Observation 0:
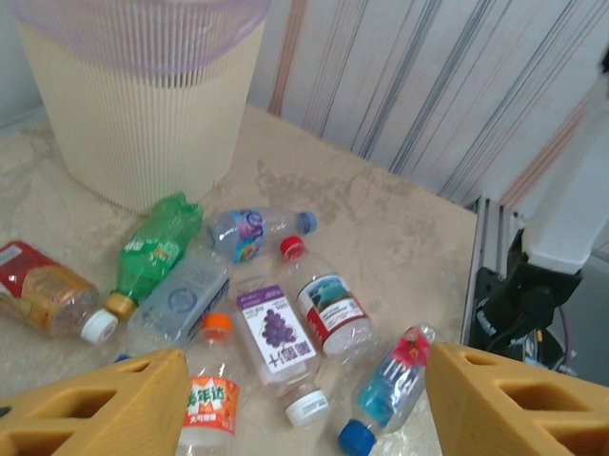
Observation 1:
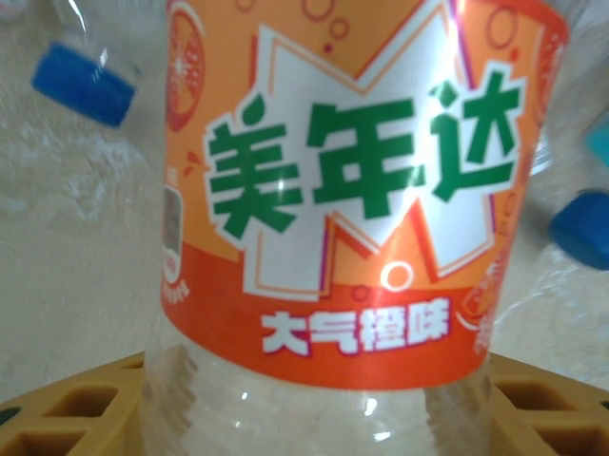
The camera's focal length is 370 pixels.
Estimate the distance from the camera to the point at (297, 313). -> Somewhere near 4.7 cm.
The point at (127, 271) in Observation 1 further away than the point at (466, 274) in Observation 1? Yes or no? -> Yes.
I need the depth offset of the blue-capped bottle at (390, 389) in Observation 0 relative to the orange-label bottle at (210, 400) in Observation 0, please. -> 5.5 cm farther.
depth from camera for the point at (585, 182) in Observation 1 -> Close to 18.7 cm.
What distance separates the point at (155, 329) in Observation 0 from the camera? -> The camera is 35.3 cm from the point at (155, 329) in Observation 0.
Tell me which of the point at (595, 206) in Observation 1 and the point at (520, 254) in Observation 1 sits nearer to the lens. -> The point at (595, 206) in Observation 1 is closer to the camera.
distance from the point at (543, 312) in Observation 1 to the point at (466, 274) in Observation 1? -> About 17.8 cm, straight-line.
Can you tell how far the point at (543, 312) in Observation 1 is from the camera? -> Roughly 18.9 cm.
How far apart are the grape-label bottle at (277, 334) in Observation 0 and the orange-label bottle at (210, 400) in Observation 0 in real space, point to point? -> Somewhere around 9.8 cm.
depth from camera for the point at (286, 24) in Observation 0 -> Estimated at 71.6 cm.
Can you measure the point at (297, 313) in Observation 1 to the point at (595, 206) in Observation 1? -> The distance is about 16.3 cm.
